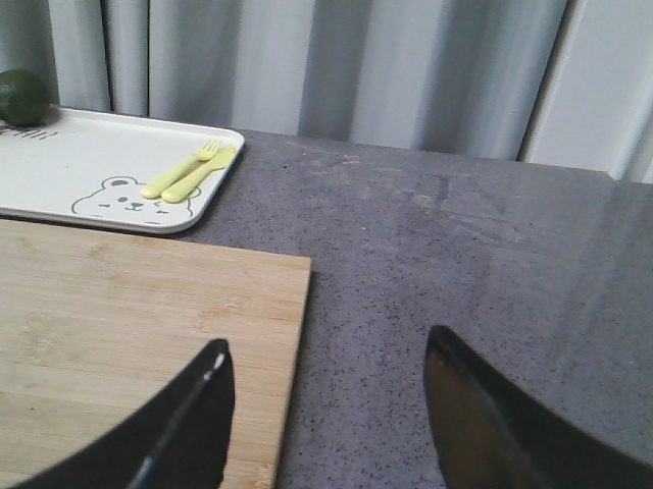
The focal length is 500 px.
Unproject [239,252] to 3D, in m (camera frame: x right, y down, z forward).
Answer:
(-0.072, 0.017, 0.430)

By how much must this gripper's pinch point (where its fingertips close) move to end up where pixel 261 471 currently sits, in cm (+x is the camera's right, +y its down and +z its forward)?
(-3.5, 9.2, 14.6)

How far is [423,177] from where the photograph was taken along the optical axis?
2.150 feet

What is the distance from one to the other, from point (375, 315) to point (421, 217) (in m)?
0.19

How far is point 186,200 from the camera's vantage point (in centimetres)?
52.8

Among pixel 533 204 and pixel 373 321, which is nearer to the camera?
pixel 373 321

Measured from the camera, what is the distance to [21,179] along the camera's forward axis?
53.2 cm

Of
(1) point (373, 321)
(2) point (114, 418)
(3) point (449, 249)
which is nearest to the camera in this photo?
(2) point (114, 418)

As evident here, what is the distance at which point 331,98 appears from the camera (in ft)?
2.44

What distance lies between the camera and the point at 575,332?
0.41 meters

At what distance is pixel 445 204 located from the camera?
23.35 inches

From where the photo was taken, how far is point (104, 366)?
0.31 meters

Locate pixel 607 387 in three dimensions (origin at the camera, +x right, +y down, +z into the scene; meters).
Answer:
(0.203, 0.111, 0.362)

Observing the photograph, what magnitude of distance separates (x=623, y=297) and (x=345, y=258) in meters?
0.26

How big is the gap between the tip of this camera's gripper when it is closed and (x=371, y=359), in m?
0.25

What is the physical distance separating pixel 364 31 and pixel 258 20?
5.84 inches

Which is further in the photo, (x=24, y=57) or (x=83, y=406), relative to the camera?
(x=24, y=57)

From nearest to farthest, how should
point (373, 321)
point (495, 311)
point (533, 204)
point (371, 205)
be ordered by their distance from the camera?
1. point (373, 321)
2. point (495, 311)
3. point (371, 205)
4. point (533, 204)

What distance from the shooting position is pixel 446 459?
0.10 meters

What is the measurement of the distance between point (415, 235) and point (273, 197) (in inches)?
6.45

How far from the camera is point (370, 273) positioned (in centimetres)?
45.4

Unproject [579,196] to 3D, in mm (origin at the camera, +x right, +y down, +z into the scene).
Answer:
(327, -47, 648)

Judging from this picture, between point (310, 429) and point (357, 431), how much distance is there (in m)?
0.03

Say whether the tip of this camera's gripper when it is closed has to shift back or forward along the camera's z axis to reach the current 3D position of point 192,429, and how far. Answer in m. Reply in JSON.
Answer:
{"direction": "back", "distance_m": 0.035}

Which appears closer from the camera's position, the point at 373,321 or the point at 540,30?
the point at 373,321

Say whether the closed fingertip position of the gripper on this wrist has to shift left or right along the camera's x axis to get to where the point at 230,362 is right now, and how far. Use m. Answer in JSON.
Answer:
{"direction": "left", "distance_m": 0.022}

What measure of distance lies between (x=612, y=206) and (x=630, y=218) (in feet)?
0.10
